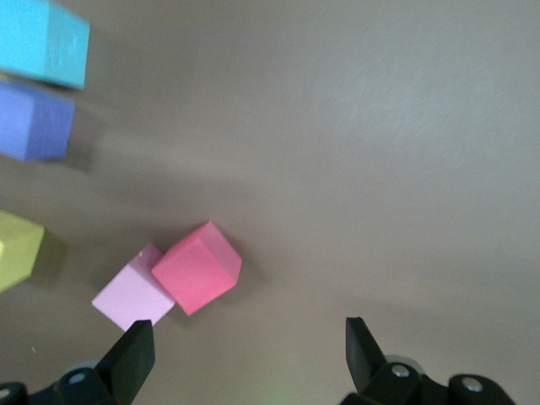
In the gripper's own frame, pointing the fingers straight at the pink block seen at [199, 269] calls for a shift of 0.06 m to the left and 0.02 m down.
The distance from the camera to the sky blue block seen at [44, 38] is 0.27 m.
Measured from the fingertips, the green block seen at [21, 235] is 0.31 m away.
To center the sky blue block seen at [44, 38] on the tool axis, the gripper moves 0.18 m to the left and 0.19 m up.
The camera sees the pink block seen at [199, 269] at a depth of 0.31 m.
